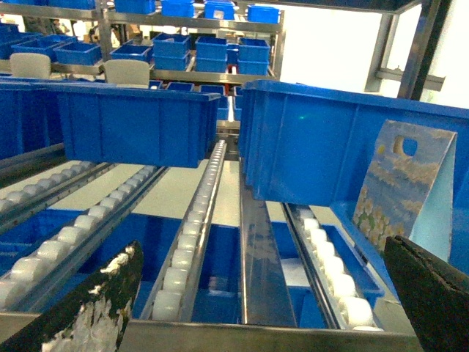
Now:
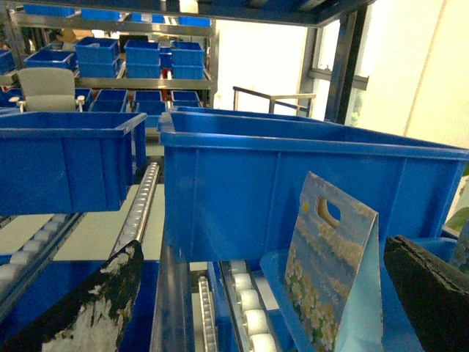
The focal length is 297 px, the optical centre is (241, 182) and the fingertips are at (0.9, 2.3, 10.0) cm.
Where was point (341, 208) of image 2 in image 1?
[418, 139]
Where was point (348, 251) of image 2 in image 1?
[423, 172]
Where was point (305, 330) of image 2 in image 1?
[376, 252]
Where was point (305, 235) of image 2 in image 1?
[378, 174]
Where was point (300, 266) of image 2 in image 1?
[370, 203]
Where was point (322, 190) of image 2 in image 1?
[400, 130]
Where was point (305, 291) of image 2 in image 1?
[375, 222]
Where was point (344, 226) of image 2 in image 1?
[420, 153]
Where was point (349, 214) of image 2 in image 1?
[427, 141]
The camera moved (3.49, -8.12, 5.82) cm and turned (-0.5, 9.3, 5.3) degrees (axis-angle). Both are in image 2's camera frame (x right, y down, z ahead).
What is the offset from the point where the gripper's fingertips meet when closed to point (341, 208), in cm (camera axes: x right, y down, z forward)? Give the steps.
In image 1: (418, 139)
Lens distortion: small
Corrected for the turn = (418, 139) rotated by (0.5, -9.3, -5.3) degrees = (354, 127)
Shift in y = 127 - 208 = -81 px
Pixels from centre = 127 - 182 = -55 px
Depth = (focal length * move down - pixels from centre * move ahead) / shift = (297 * (-8.12) - (-55) * 5.82) / (-81) = (-2411.64 - (-320.1)) / (-81) = -2091.54 / (-81) = 25.8 cm
Right of the camera = (x - centre x) * depth / focal length = (341 - 241) * 25.8 / 297 = 8.7 cm
Down from the camera = (y - centre y) * depth / focal length = (208 - 182) * 25.8 / 297 = 2.3 cm
Offset = (right, down, depth) - fingertips = (8.7, 2.3, 25.8) - (0.9, 2.3, 10.0) = (7.8, 0.0, 15.8) cm
Between the fingers? no
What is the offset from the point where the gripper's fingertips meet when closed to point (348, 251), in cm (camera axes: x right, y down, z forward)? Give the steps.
In image 1: (423, 172)
Lens distortion: small
Corrected for the turn = (423, 172) rotated by (0.5, -9.3, -5.3) degrees = (361, 157)
Shift in y = 157 - 251 = -94 px
Pixels from centre = 157 - 182 = -25 px
Depth = (focal length * move down - pixels from centre * move ahead) / shift = (297 * (-8.12) - (-25) * 5.82) / (-94) = (-2411.64 - (-145.5)) / (-94) = -2266.14 / (-94) = 24.1 cm
Right of the camera = (x - centre x) * depth / focal length = (348 - 241) * 24.1 / 297 = 8.7 cm
Down from the camera = (y - centre y) * depth / focal length = (251 - 182) * 24.1 / 297 = 5.6 cm
Offset = (right, down, depth) - fingertips = (8.7, 5.6, 24.1) - (0.9, 2.3, 10.0) = (7.8, 3.3, 14.1) cm
Between the fingers? no
